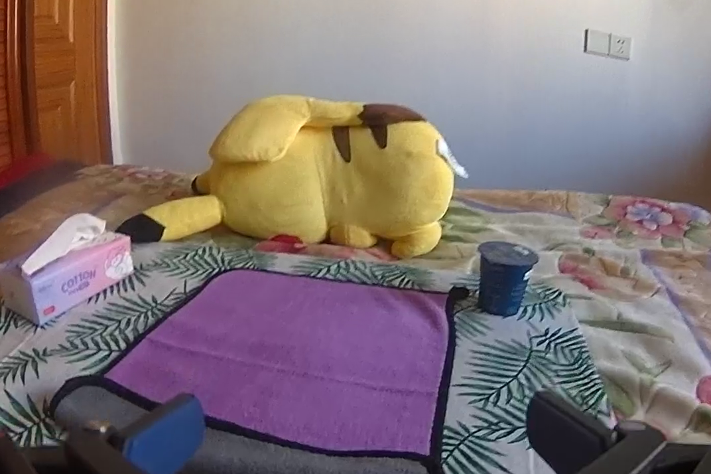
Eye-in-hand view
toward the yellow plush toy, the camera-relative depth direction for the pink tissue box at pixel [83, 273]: farther
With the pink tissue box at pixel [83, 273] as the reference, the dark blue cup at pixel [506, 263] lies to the right in the picture.
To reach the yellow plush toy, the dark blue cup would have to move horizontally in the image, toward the left.
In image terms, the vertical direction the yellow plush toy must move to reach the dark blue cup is down.
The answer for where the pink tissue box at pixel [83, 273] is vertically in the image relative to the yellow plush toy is down.
